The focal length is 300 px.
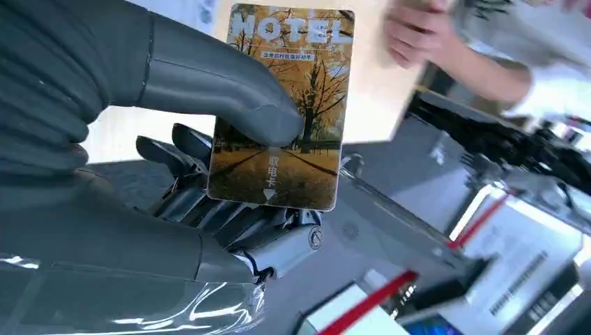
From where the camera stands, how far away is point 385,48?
467mm

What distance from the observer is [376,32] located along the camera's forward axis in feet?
1.413

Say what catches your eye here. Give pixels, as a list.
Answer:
- card [322,115]
